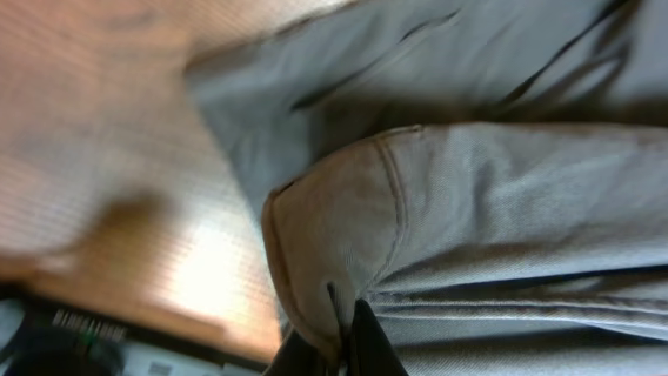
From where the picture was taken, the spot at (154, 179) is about 25.4 centimeters away.
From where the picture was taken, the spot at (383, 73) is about 25.7 centimeters away.
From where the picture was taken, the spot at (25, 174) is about 23.5 centimeters away.
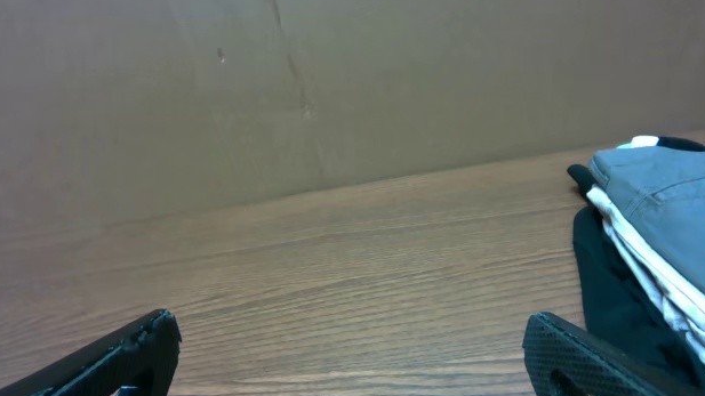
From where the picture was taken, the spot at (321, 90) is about 57.9 centimeters away.
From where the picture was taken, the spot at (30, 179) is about 67.1 centimeters away.
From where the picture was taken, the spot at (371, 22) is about 53.1 centimeters away.
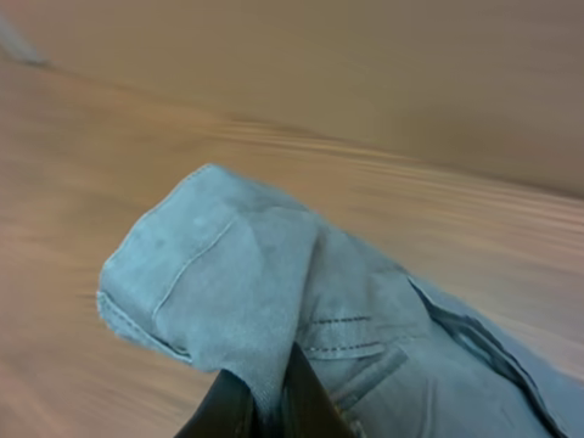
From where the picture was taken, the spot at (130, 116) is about 54.0 centimeters away.
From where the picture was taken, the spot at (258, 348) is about 8.6 centimeters away.
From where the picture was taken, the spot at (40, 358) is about 36.3 centimeters away.
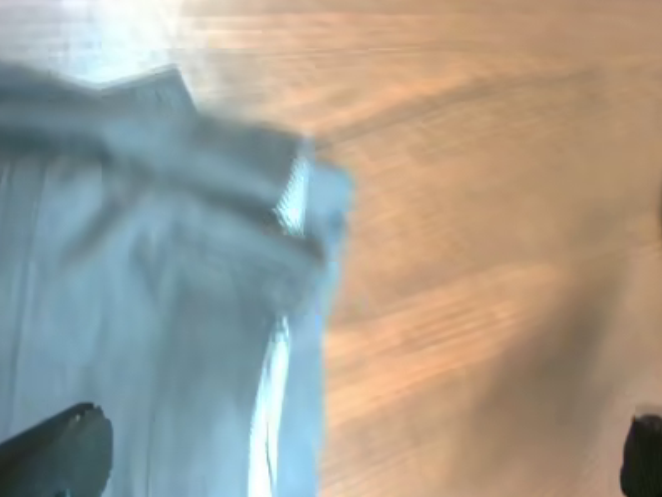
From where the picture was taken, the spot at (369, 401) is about 29.5 centimeters away.
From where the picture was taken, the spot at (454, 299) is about 31.4 centimeters away.
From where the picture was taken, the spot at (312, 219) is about 26.3 centimeters away.
